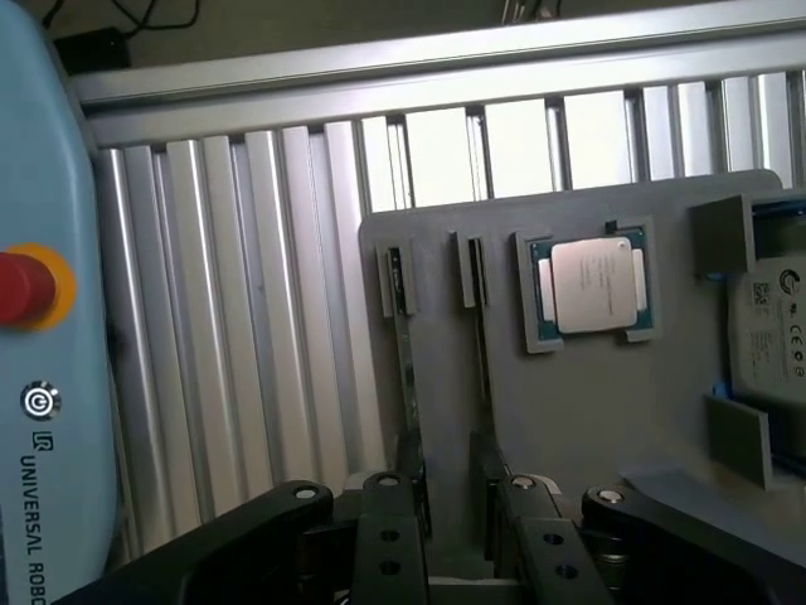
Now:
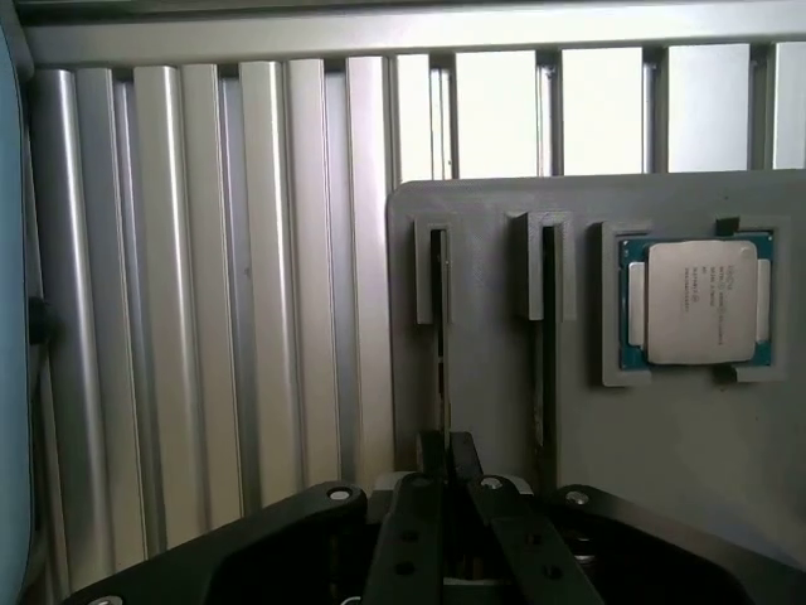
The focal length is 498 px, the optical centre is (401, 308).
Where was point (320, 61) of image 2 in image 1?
[305, 127]
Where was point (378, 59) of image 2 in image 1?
[348, 123]
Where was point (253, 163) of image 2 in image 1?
[260, 206]
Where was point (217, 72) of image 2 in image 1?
[228, 142]
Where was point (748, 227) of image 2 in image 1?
[625, 226]
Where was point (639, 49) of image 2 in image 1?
[542, 100]
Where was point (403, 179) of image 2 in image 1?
[373, 210]
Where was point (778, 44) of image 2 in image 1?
[645, 89]
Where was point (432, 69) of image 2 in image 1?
[390, 126]
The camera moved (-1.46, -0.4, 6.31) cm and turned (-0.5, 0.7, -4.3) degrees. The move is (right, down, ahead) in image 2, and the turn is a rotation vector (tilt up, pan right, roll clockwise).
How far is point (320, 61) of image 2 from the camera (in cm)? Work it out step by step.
Match in image 1: (305, 127)
Lens distortion: small
Without the rotation = (305, 127) rotated by (0.5, -0.7, 4.3) degrees = (312, 115)
Parallax in y = 115 − 61 = 54 px
Pixels from centre = 115 − 308 = -193 px
Depth = (focal length × move down − pixels from centre × move ahead) / parallax = (498 × (-0.4) − (-193) × 6.31) / 54 = (-199.2 − (-1217.83)) / 54 = 1018.63 / 54 = 18.9 cm
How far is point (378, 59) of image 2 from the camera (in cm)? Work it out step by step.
Match in image 1: (348, 123)
Lens distortion: small
Without the rotation = (348, 123) rotated by (0.5, -0.7, 4.3) degrees = (356, 114)
Parallax in y = 114 − 59 = 55 px
Pixels from centre = 114 − 308 = -194 px
Depth = (focal length × move down − pixels from centre × move ahead) / parallax = (498 × (-0.4) − (-194) × 6.31) / 55 = (-199.2 − (-1224.14)) / 55 = 1024.94 / 55 = 18.6 cm
